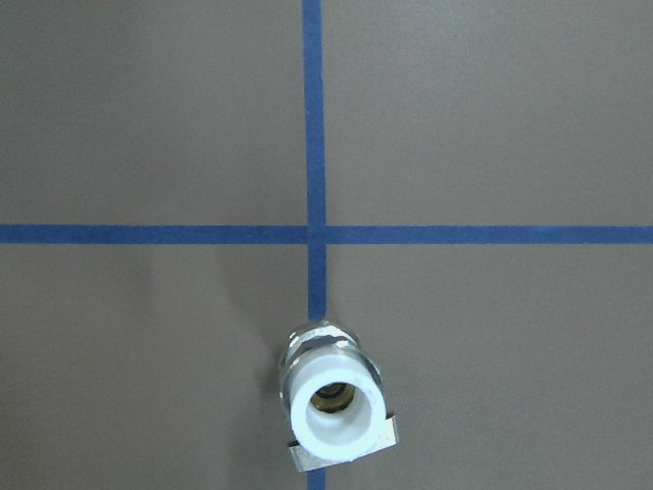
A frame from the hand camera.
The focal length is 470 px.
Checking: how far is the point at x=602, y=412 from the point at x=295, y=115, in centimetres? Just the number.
23.8
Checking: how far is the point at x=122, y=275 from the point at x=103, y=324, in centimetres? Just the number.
2.8
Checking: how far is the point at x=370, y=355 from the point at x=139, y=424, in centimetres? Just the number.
12.9
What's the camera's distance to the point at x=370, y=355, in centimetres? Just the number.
25.9
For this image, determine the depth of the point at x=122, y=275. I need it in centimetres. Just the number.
25.0
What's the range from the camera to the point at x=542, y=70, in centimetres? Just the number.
25.8
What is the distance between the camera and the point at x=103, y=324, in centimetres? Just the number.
25.0
